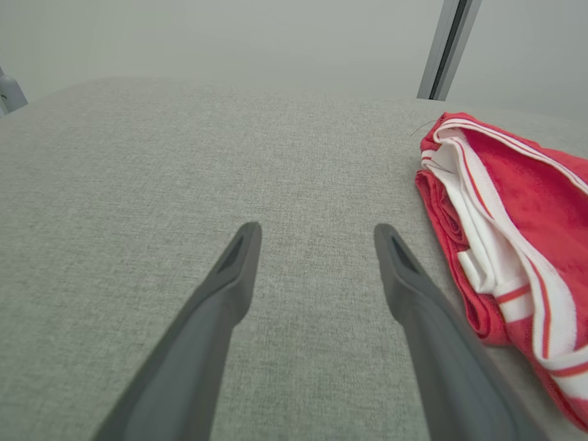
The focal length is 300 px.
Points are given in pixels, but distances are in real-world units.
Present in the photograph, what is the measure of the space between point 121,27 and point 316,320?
765 millimetres

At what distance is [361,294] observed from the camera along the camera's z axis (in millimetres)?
155

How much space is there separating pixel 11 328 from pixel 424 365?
0.181 meters

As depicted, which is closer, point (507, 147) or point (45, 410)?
point (45, 410)

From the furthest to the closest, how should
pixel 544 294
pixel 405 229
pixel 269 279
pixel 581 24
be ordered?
1. pixel 581 24
2. pixel 405 229
3. pixel 269 279
4. pixel 544 294

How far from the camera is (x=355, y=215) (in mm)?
195

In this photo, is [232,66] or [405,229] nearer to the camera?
[405,229]

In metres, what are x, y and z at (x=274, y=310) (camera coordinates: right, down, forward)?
(-0.009, 0.044, 0.150)

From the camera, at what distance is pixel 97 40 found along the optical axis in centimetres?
66.4

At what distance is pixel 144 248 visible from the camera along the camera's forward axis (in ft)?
0.585

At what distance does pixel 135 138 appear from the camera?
270mm

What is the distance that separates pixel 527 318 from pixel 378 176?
0.443ft

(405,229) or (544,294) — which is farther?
(405,229)

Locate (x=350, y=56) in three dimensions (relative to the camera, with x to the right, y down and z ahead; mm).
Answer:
(120, -354, 622)

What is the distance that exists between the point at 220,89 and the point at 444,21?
1.618ft

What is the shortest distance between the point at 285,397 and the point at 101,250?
0.130 m

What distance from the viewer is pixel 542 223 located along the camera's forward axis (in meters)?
0.152

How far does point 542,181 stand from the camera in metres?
0.164

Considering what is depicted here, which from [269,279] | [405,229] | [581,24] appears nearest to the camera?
[269,279]

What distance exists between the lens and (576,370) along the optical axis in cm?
9.9

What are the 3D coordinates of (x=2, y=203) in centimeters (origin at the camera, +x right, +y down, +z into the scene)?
(-19.2, -1.2, 21.0)

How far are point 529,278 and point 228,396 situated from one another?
0.462 feet

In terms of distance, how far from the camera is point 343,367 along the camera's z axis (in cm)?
13.1
